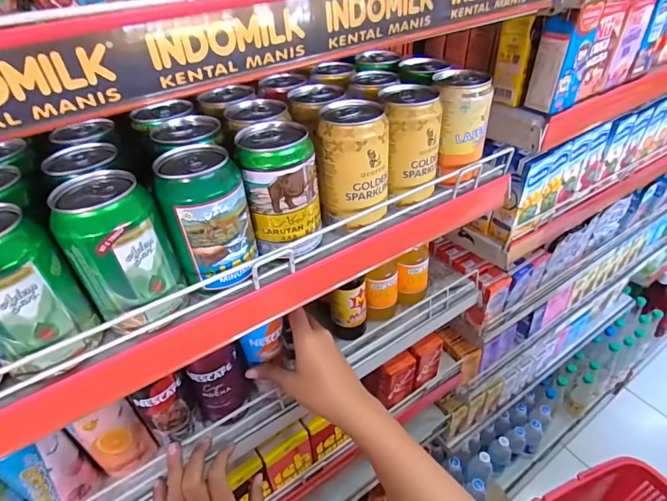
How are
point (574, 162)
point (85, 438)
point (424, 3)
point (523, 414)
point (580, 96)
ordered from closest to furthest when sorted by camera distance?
1. point (424, 3)
2. point (85, 438)
3. point (580, 96)
4. point (574, 162)
5. point (523, 414)

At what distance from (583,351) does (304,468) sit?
119.5cm

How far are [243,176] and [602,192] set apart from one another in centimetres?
66.7

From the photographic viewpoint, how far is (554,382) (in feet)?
4.360

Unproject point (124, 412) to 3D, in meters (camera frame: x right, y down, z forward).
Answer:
(-0.198, 0.154, 0.381)

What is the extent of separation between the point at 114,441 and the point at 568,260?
813 mm

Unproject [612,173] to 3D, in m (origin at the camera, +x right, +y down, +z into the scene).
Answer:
(0.478, -0.131, 0.688)

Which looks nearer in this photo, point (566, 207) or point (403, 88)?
point (403, 88)

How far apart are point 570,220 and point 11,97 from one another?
0.762 m

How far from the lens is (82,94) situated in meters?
0.202

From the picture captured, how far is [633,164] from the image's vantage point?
0.728 meters

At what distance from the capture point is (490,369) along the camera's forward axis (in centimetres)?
88.3

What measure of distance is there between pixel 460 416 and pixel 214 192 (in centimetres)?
92.0

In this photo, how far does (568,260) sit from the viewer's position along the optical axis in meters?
0.803

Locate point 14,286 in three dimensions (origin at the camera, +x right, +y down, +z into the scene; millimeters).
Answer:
(-190, 22, 240)

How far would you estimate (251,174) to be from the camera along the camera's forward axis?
312 millimetres

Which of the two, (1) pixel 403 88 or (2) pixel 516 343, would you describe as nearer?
(1) pixel 403 88

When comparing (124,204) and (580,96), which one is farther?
(580,96)

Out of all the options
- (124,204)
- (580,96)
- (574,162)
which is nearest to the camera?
(124,204)

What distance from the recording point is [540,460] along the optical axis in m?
1.381

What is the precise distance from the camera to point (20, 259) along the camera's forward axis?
239 mm

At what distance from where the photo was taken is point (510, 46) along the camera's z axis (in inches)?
19.24

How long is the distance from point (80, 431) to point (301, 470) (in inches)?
12.73
